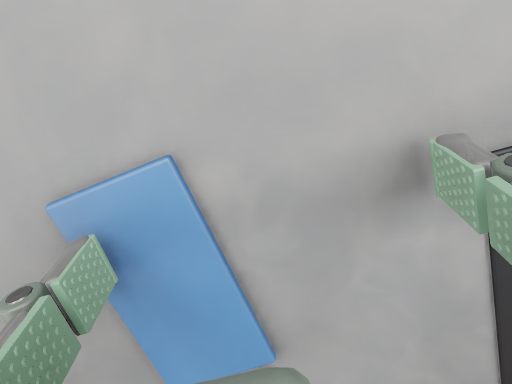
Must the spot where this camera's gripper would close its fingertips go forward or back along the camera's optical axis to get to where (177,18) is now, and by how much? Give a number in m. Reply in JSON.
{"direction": "back", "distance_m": 0.020}

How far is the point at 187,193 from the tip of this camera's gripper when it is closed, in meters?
0.03

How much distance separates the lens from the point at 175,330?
0.20m

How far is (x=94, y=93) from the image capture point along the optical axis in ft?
0.54

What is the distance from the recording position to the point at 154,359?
0.21 meters

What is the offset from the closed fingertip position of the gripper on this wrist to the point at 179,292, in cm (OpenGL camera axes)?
(-3.8, -3.8, -2.3)

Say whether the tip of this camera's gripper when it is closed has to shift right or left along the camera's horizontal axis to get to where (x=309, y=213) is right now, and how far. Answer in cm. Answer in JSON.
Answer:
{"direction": "right", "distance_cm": 2.1}

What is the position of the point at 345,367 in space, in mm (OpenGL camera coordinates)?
(48, -93, -223)

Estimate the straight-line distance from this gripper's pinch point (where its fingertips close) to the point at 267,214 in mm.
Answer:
13

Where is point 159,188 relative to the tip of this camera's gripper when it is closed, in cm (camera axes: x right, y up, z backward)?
(-4.2, 1.1, -0.1)

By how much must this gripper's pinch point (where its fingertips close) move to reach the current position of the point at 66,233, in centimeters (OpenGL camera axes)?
(-8.5, -0.9, -0.9)

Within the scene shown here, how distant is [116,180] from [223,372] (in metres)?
0.11

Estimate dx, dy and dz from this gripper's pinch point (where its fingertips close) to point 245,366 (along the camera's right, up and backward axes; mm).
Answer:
(-8, -80, -42)

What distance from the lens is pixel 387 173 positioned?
0.582 feet

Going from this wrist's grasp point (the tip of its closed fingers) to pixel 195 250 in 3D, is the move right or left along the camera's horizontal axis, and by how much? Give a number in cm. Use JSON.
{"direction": "left", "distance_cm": 2.9}

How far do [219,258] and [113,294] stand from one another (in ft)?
0.18

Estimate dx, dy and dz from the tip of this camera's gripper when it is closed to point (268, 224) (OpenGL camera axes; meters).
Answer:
(0.003, -0.005, -0.015)

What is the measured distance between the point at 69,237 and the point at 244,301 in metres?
0.08

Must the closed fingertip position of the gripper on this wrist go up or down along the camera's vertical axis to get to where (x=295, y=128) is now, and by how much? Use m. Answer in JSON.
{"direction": "up", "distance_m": 0.035}

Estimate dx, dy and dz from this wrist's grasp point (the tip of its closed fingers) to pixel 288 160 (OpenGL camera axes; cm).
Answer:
(1.1, 2.2, -0.3)
